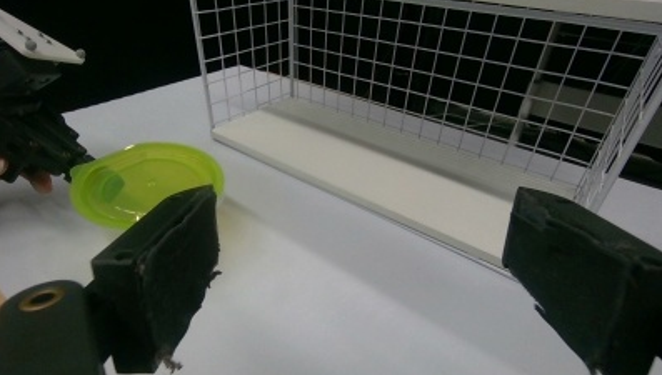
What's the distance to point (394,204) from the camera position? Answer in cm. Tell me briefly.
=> Seen from the camera, point (394,204) lies at a depth of 34.3 cm.
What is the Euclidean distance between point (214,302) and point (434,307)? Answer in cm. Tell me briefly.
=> The real-world distance between point (214,302) and point (434,307) is approximately 15.9 cm.
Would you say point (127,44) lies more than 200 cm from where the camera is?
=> no
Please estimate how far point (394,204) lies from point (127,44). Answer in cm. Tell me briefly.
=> Point (127,44) lies at a distance from point (394,204) of about 101.0 cm.
